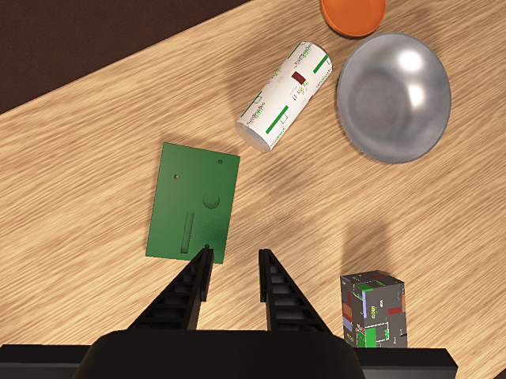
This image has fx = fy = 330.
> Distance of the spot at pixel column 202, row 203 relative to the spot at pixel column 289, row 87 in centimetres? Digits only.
16.9
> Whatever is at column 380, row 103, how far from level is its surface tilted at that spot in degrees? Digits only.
0
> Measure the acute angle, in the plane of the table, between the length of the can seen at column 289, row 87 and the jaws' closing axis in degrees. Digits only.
52
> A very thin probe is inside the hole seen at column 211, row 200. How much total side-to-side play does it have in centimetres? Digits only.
2.1
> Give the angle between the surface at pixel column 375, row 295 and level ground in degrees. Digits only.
0
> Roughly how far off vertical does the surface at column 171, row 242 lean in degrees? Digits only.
90
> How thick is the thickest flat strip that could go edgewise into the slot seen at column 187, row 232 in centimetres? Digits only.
0.9
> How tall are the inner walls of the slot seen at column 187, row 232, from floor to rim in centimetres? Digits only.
0.4
